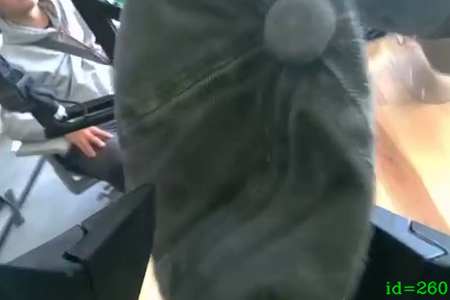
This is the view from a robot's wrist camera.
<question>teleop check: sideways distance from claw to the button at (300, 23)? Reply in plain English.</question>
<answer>Laterally, the button at (300, 23) lies away from the gripper tips by 1.5 centimetres right.</answer>
